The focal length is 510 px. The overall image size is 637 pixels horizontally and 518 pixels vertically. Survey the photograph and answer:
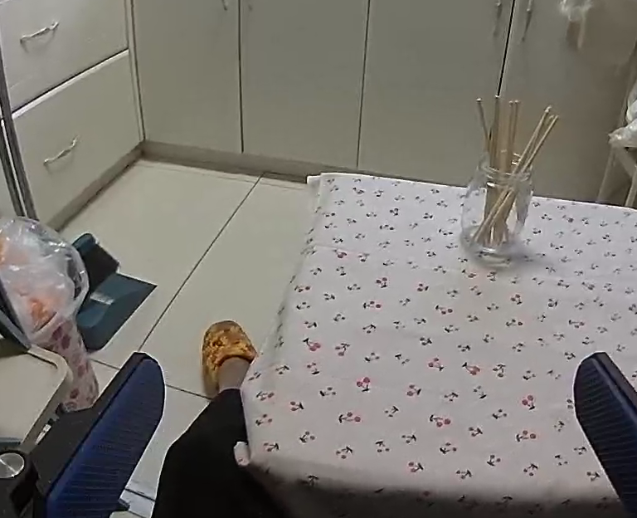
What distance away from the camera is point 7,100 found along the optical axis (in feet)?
2.464

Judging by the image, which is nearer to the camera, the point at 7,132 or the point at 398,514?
the point at 398,514

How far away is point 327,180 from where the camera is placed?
2.539 ft

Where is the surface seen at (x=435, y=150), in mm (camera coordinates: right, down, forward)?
(337, -313, 1433)

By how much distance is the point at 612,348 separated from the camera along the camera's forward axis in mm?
504

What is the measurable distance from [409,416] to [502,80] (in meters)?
1.086

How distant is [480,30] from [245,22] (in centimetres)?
65.7

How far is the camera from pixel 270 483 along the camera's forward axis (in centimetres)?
40.8

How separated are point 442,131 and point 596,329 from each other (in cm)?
97.0

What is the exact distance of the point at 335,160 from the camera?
1546 mm

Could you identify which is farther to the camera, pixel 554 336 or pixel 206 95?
pixel 206 95

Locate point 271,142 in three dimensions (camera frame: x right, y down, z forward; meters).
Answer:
(-0.149, -0.361, 1.563)

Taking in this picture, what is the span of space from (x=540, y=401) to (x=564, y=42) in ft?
3.432

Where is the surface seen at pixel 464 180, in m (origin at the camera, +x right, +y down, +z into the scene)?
(0.432, -0.231, 1.467)

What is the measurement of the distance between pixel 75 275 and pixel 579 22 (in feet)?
3.907

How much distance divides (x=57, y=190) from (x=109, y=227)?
0.632 feet

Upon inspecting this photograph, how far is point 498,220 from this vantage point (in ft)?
2.018

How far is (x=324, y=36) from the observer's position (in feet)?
4.276

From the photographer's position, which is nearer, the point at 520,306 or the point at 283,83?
the point at 520,306

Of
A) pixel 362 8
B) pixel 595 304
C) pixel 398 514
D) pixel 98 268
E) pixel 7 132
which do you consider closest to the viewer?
pixel 398 514

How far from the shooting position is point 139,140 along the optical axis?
1.664 metres

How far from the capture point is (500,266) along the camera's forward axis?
0.623 metres

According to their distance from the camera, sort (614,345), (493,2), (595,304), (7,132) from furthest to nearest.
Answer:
(493,2) → (7,132) → (595,304) → (614,345)
